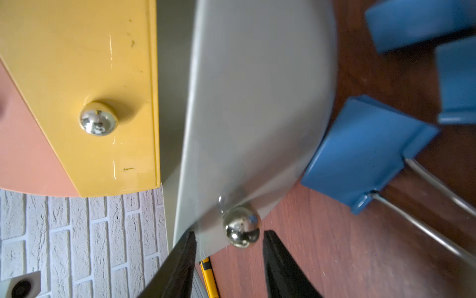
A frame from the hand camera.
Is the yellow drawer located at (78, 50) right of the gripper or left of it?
Left
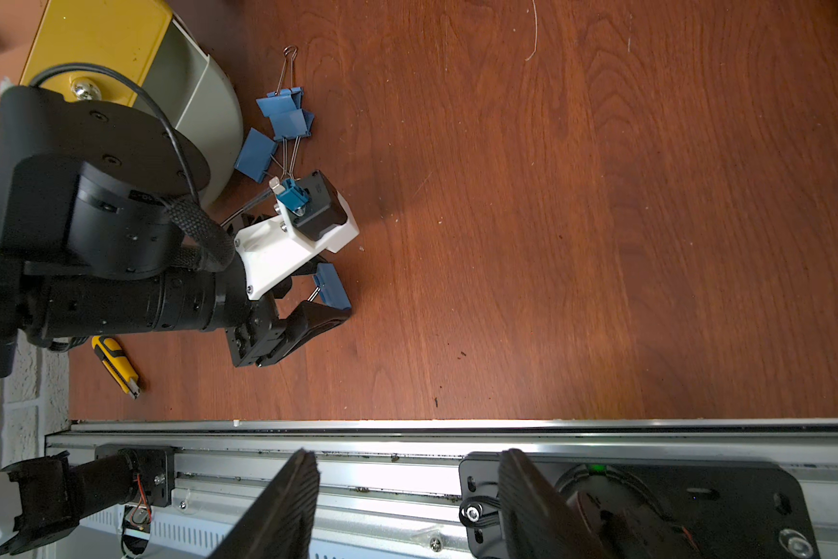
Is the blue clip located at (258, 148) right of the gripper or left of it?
Left
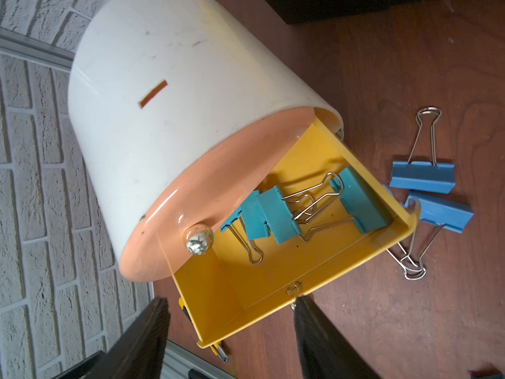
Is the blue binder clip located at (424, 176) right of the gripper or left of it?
Right
